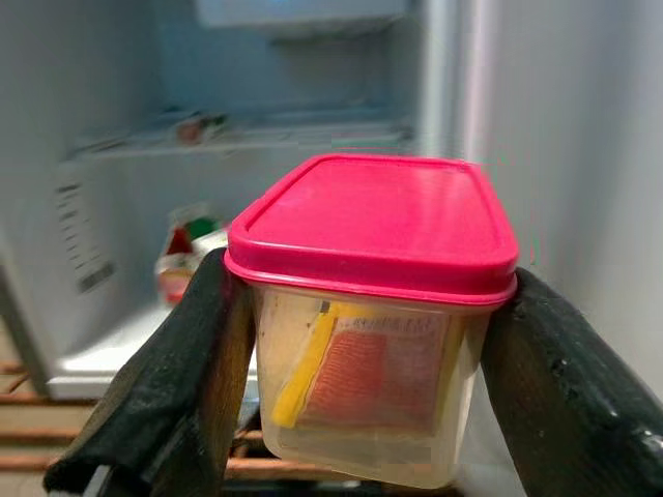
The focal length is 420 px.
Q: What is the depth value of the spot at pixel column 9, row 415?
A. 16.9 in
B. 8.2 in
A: A.
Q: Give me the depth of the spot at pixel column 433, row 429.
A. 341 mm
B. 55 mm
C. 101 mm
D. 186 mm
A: C.
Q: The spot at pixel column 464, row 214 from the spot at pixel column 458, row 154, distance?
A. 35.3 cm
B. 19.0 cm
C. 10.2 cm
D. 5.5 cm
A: C.
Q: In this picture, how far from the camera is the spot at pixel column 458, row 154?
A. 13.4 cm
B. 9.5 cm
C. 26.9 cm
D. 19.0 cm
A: D.
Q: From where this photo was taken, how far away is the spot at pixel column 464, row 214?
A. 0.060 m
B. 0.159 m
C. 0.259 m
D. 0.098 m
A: D.
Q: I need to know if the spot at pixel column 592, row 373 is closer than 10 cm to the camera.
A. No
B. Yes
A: B.
